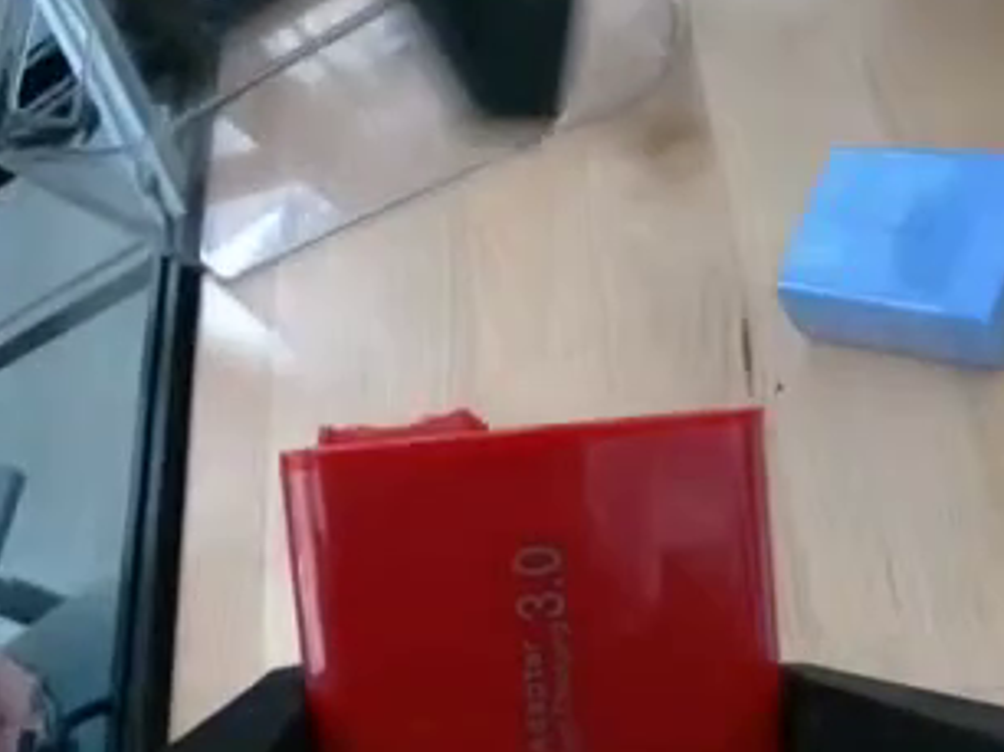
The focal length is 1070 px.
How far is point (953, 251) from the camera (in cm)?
25.3
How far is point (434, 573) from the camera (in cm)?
9.6
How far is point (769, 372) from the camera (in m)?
0.301
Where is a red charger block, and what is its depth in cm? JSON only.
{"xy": [533, 563], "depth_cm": 9.6}
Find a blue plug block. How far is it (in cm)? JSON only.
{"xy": [926, 228], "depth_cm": 25.8}
